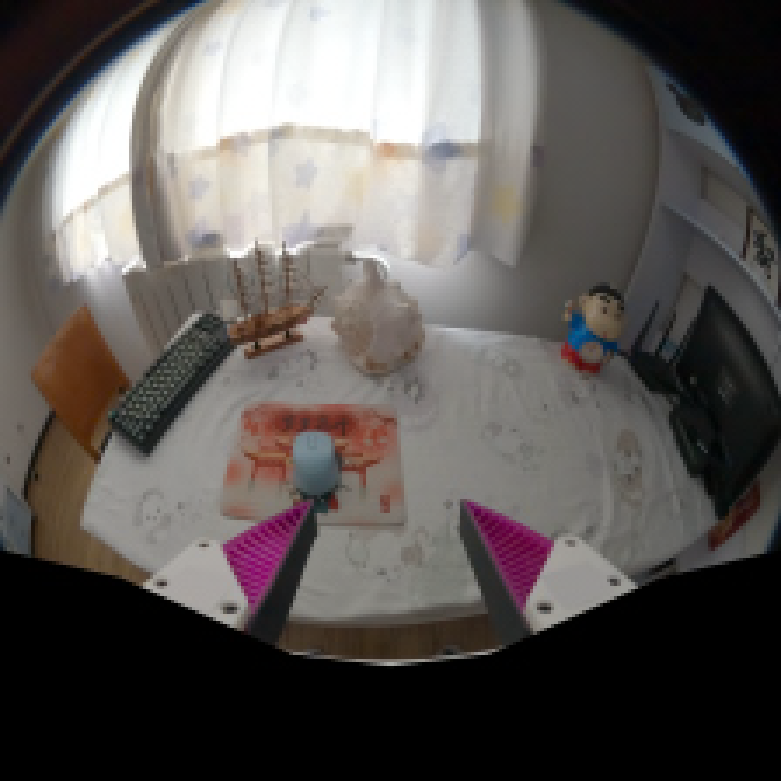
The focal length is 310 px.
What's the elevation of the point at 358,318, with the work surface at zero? about 8.4 centimeters
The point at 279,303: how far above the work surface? about 8.1 centimeters
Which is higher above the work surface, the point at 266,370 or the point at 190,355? the point at 190,355
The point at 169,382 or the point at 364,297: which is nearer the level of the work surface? the point at 169,382
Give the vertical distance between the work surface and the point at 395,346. about 5.2 centimeters
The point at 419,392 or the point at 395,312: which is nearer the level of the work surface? the point at 419,392
